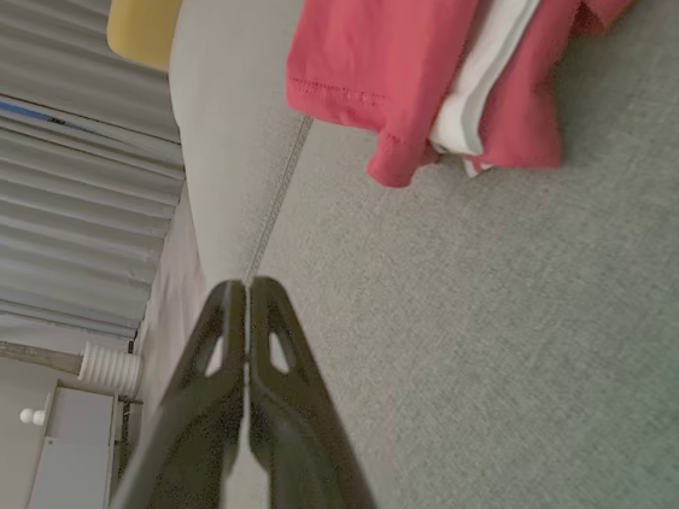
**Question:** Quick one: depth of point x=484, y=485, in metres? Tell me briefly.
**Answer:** It's about 0.18 m away.

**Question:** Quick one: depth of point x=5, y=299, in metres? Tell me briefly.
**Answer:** It's about 3.78 m away.

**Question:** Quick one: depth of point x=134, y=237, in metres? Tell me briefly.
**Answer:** It's about 3.84 m away.

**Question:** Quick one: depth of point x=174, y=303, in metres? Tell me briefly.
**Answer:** It's about 3.01 m away.

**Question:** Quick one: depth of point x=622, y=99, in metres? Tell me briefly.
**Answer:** It's about 0.17 m away.

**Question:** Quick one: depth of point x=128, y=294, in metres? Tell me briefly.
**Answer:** It's about 4.00 m away.

